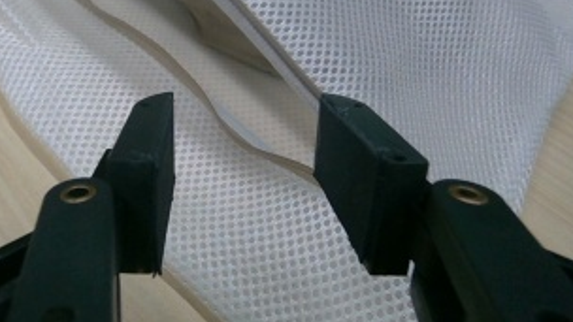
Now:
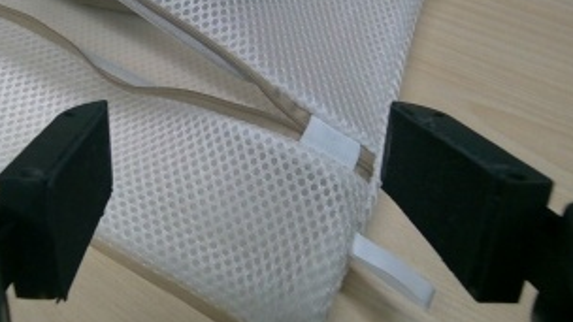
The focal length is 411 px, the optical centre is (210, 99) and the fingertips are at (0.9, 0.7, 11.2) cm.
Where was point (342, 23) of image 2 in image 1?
[470, 136]
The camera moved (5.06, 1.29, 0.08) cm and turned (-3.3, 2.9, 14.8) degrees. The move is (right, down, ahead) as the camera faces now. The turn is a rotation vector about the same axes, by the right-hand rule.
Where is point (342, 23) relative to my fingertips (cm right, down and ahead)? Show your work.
Match in image 1: (470, 136)
Lens distortion: small
With the camera's turn undone = (470, 136) rotated by (3.3, -2.9, -14.8) degrees = (440, 49)
Disparity in x = 440 - 342 = 98 px
Pixels from centre = 440 - 210 = 230 px
Depth = (focal length * move right - pixels from centre * move ahead) / disparity = (411 * 5.06 - 230 * 0.08) / 98 = (2079.66 - 18.4) / 98 = 2061.26 / 98 = 21.0 cm
Right of the camera = (x - centre x) * depth / focal length = (342 - 210) * 21.0 / 411 = 6.7 cm
Down from the camera = (y - centre y) * depth / focal length = (23 - 99) * 21.0 / 411 = -3.9 cm
Offset = (right, down, depth) - fingertips = (6.7, -3.9, 21.0) - (0.9, 0.7, 11.2) = (5.8, -4.6, 9.8) cm
Would the fingertips close on that exact spot? no
